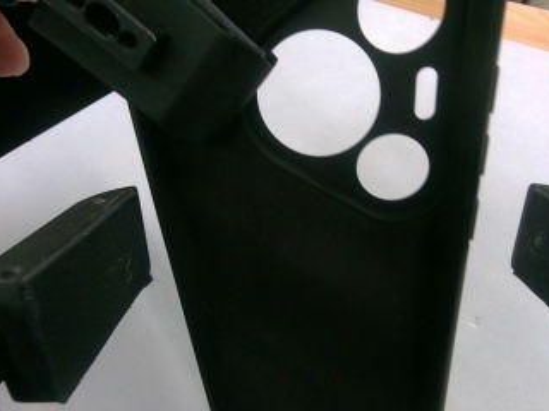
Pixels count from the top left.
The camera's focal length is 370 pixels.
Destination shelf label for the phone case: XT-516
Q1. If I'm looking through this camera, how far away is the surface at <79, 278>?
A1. 7.2 cm.

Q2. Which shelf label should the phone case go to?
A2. The phone case should go to the shelf labelled XT-516.

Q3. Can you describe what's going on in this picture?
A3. A black phone case with round camera cutouts lies on a white surface. Dark gripper jaws reach in from the left and right edges, and a black block-like piece with holes overlaps the case at the upper left. A bit of a fingertip shows at the left edge.

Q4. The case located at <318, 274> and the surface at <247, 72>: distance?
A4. 4.8 cm.

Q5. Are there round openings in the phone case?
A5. Yes, the phone case has round openings near its top.

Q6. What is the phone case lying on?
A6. A white surface.

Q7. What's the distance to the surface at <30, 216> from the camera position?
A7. 32.2 cm.

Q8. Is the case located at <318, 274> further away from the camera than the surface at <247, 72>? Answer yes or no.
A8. Yes.

